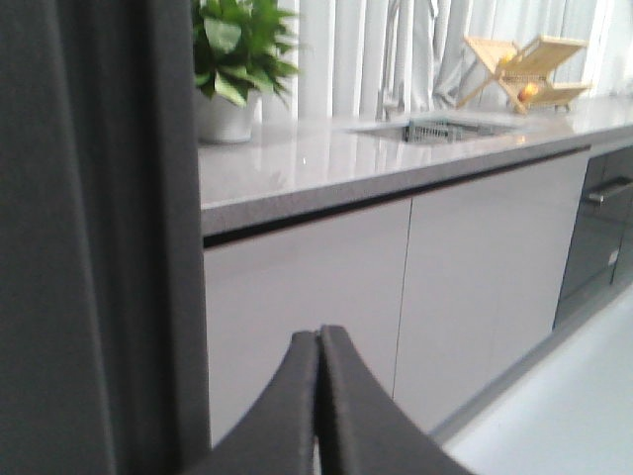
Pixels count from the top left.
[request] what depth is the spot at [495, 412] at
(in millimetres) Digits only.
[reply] 1551
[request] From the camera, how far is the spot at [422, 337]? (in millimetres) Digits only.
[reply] 1155
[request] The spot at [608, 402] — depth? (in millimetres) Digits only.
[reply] 1612
